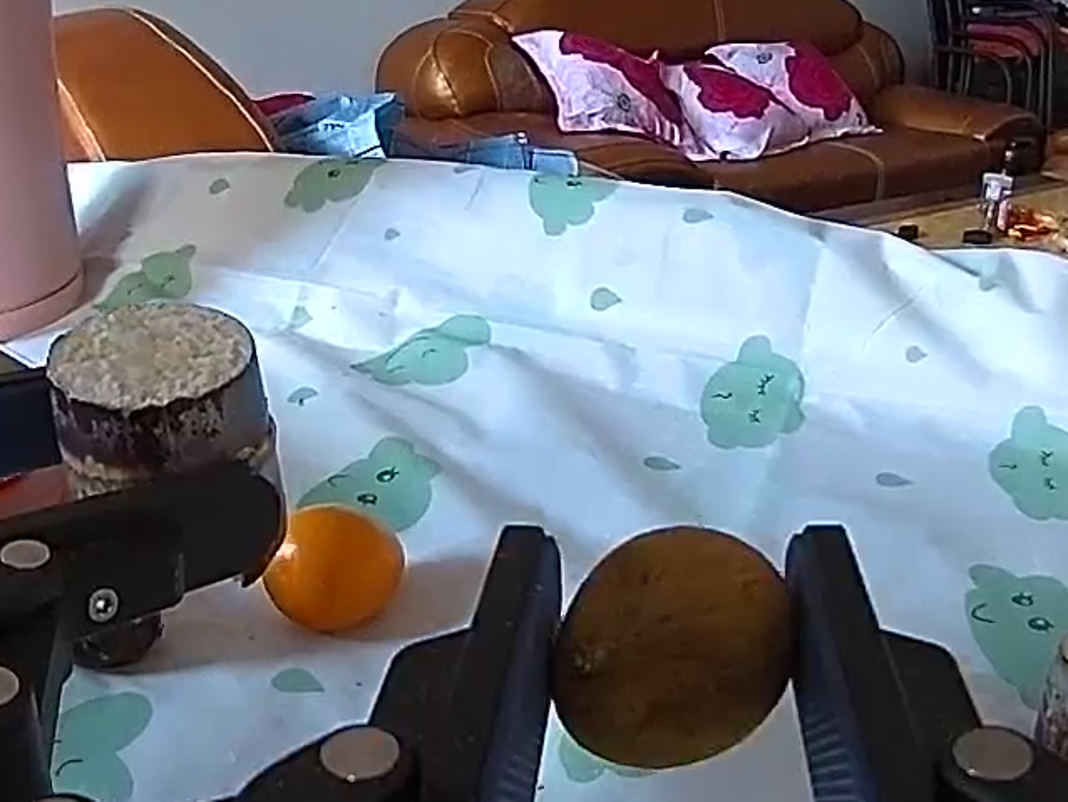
Question: If the orange @ (338, 561) stays put, which way does the brownish-yellow round fruit @ (673, 645) go to reach it, right or left?
Answer: left

Question: Is the brownish-yellow round fruit @ (673, 645) narrow enough to fit in a gripper that opens to 10 mm?
Answer: nope

Question: Would carrying the brownish-yellow round fruit @ (673, 645) to the orange @ (338, 561) move it farther from the camera or closer to the camera?
Answer: farther

